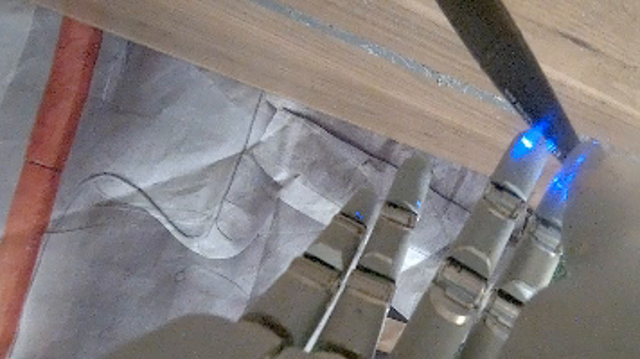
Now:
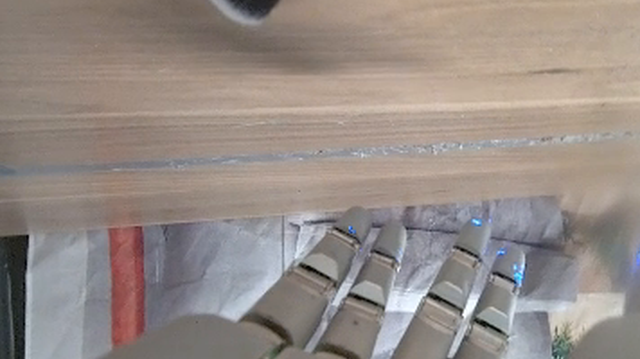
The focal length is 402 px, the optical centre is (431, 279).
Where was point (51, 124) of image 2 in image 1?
out of view
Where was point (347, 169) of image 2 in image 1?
[349, 63]
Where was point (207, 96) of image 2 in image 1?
out of view
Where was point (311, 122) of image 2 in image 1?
out of view
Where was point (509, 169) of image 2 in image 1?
[498, 139]
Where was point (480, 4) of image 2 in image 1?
out of view
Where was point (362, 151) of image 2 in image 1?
[371, 47]
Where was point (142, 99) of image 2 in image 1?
out of view
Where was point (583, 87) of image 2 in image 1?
[594, 73]
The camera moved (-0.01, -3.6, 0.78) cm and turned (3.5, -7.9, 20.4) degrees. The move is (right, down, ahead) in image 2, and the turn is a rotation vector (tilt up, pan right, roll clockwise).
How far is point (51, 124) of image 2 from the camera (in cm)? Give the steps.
Match in image 1: out of view, so can't triangulate
Depth by eye ≈ 23.3 cm
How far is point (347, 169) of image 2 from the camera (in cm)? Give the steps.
Match in image 1: (349, 63)
Lens distortion: small, but non-square pixels can throw off triangulation
Depth by eye ≈ 38.3 cm
